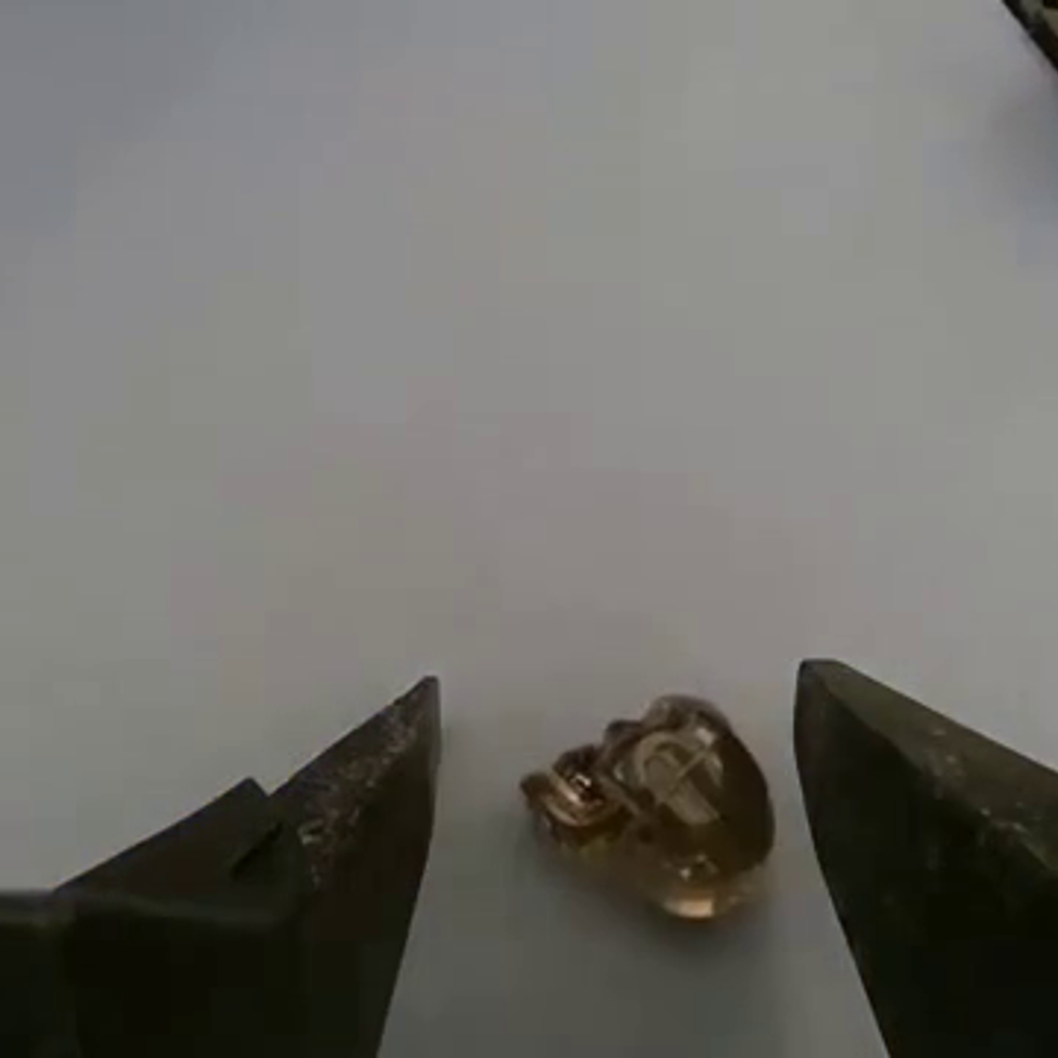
the small amber skull-like trinket width, estimated	21mm.
sensor-to-small amber skull-like trinket distance	98mm.
